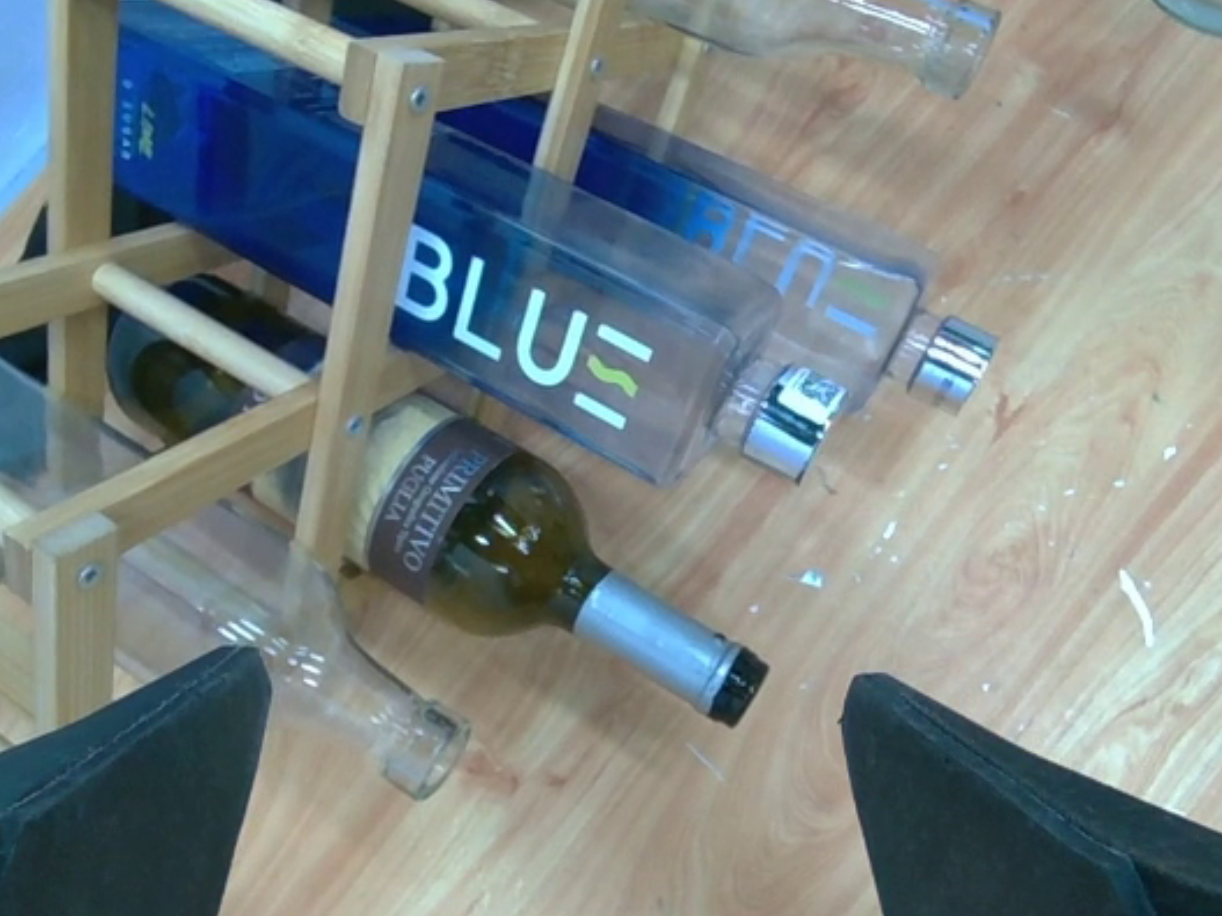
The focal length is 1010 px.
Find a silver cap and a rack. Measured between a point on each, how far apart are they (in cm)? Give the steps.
Silver cap: pixel (801, 404), depth: about 30.3 cm
Rack: pixel (499, 56), depth: about 30.8 cm
Gap across the image: about 14.2 cm
Depth gap = 30.8 - 30.3 = 0.5 cm
Straight-line distance = sqrt(gap across the image^2 + depth gap^2) = sqrt(14.2^2 + 0.5^2) = 14.2 cm
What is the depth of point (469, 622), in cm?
37.5
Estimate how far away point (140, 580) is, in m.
0.309
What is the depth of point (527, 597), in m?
0.368
